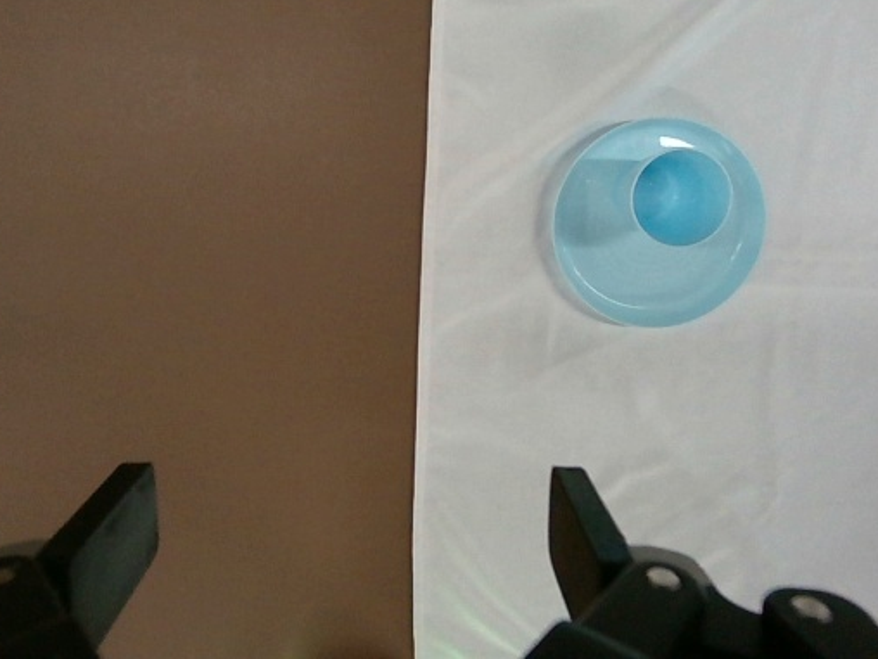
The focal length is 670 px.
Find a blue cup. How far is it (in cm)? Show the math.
Position in the image: (680, 201)
Endpoints: (633, 198), (730, 198)
Size in the image = 730 − 633 = 97 px
Physical size ≈ 8.2 cm
Distance = focal length × physical size / size in the image = 670 × 8.2 / 97 = 56.6 cm
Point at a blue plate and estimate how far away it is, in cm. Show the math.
Position in the image: (614, 275)
Endpoints: (548, 222), (764, 222)
Size in the image = 764 − 548 = 216 px
Physical size ≈ 19.0 cm
Distance = focal length × physical size / size in the image = 670 × 19.0 / 216 = 58.9 cm
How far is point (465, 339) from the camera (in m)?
0.62
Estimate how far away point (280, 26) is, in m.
0.59
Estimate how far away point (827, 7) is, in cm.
56.5
